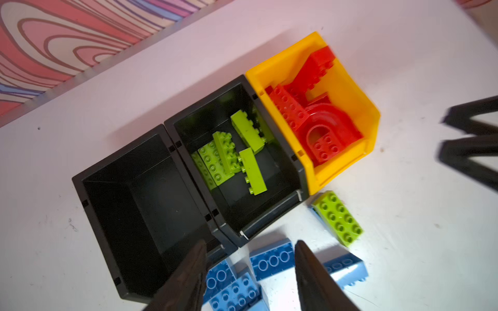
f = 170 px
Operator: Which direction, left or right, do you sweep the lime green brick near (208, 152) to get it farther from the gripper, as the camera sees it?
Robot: left
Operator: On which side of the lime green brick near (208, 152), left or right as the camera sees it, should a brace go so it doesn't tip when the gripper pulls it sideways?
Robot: right
